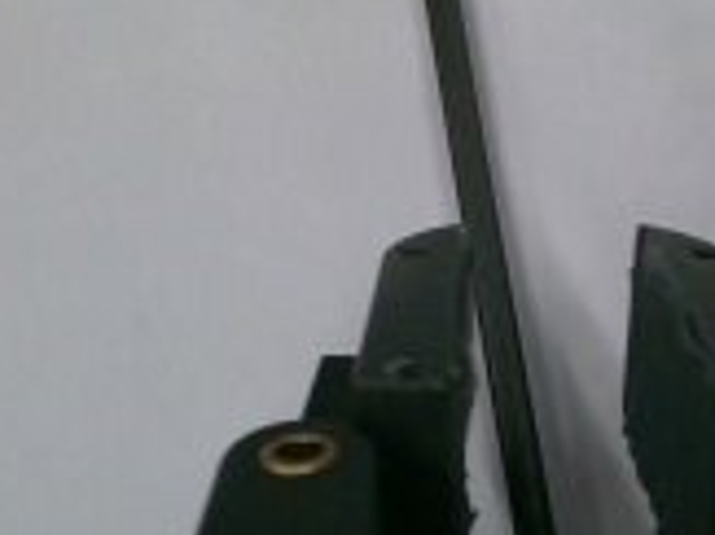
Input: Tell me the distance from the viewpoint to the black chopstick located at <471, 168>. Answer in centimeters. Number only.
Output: 14.0
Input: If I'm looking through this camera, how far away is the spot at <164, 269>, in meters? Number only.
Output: 0.144
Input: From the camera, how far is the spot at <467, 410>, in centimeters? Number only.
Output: 8.1
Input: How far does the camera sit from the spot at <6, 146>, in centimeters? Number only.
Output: 15.9
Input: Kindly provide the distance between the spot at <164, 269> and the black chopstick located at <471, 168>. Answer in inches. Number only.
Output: 1.9
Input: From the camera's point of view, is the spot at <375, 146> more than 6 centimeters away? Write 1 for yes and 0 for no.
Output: 1
